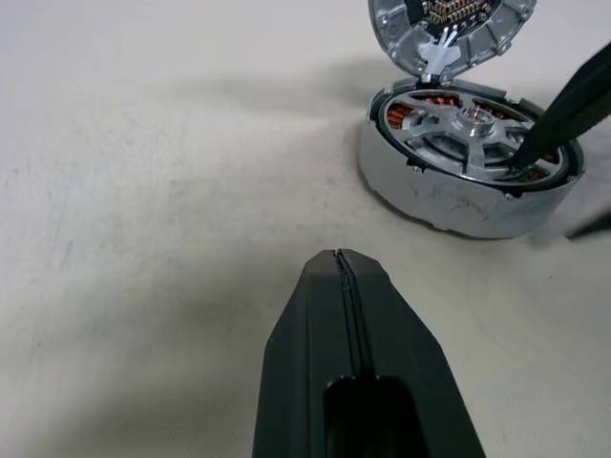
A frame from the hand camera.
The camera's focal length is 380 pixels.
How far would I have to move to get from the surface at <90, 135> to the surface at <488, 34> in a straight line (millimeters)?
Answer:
Approximately 206mm.
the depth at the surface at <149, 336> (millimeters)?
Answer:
Approximately 122mm.
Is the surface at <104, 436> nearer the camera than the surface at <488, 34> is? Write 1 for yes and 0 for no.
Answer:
1
